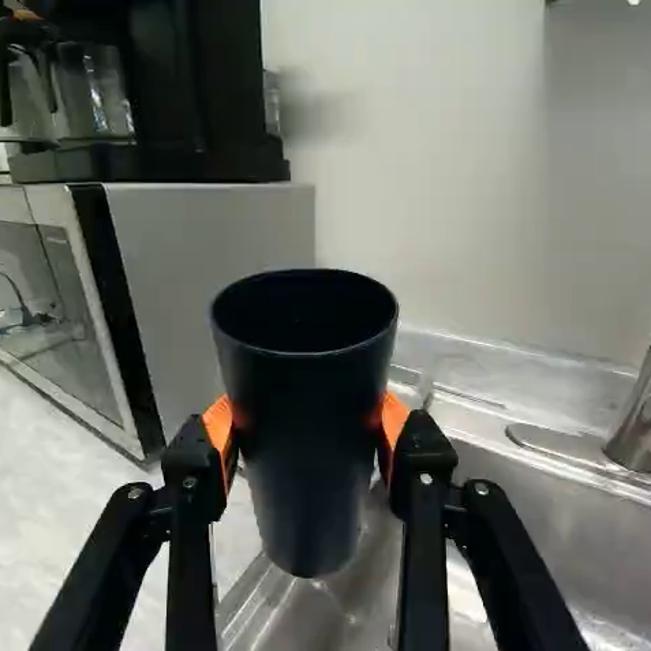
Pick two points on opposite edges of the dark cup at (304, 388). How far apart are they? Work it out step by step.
True size ≈ 16.7 cm
Endpoints: (304, 269), (304, 576)
Size in pixels = 576 − 269 = 307 px
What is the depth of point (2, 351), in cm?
57.1
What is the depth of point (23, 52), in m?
0.363
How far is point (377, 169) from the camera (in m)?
0.520
